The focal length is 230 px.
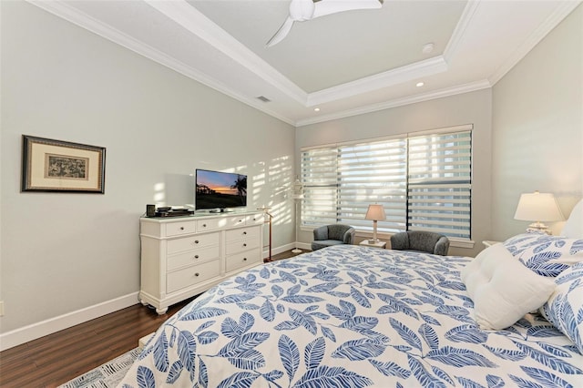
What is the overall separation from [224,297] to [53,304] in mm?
2016

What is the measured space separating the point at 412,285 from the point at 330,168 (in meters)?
3.70

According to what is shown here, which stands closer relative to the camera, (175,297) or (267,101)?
(175,297)

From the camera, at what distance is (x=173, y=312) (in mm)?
2484

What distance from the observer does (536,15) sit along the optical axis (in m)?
2.19

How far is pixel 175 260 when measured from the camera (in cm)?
253

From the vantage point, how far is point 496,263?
124 centimetres

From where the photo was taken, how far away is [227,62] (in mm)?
2979

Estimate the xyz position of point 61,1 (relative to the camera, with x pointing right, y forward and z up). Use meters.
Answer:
(-2.04, 2.08, 1.71)

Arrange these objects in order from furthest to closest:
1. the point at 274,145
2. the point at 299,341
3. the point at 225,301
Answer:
the point at 274,145, the point at 225,301, the point at 299,341

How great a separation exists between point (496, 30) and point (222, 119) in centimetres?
349

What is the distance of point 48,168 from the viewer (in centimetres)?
208

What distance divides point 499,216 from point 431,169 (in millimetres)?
1122

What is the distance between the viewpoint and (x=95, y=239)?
2371 mm

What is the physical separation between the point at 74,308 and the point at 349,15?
13.0 ft

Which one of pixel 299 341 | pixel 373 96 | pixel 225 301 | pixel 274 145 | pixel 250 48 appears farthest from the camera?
pixel 274 145

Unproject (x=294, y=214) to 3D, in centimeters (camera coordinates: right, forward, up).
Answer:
(7, 537, -47)

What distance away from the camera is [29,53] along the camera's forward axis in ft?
6.52

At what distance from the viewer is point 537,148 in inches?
97.1

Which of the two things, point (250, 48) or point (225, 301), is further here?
point (250, 48)

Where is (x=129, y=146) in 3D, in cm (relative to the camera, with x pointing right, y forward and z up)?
(-181, 262, 53)

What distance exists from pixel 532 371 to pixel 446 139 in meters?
3.79

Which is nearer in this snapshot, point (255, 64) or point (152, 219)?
point (152, 219)
